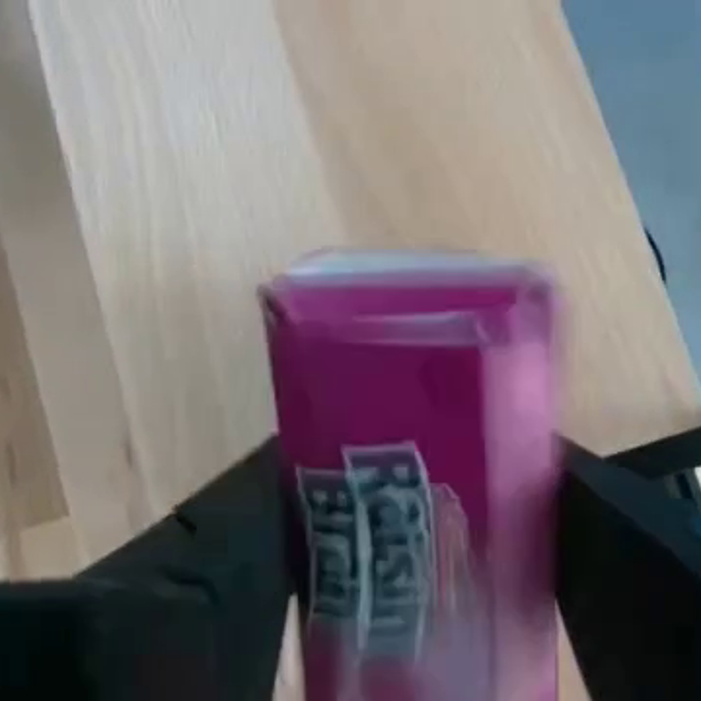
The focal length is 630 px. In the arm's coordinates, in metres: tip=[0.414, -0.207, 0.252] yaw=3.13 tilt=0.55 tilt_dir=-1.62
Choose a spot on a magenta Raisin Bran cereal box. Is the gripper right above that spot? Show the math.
Magenta Raisin Bran cereal box: at (411, 333)
Going straight down, the gripper lands at: (424, 459)
Error right in the picture ≈ -0.005 m
Error up in the picture ≈ 0.013 m
Picture right, in the arm's axes = (cos(yaw), sin(yaw)) = (cos(3.13), sin(3.13)) = (-1.000, 0.012)
Picture up, in the arm's axes = (-sin(yaw), cos(yaw)) = (-0.012, -1.000)
Move = error right * picture right + error up * picture up = -0.005 * (-1.000, 0.012) + 0.013 * (-0.012, -1.000) = (0.005, -0.013) m
Target = tip + move = (0.414, -0.207) + (0.005, -0.013) = (0.419, -0.220) m
Length of the move = sqrt(0.005^2 + (-0.013)^2) = 0.014 m
Lined up (within 0.02 m)? 0.014 < 0.02, so yes
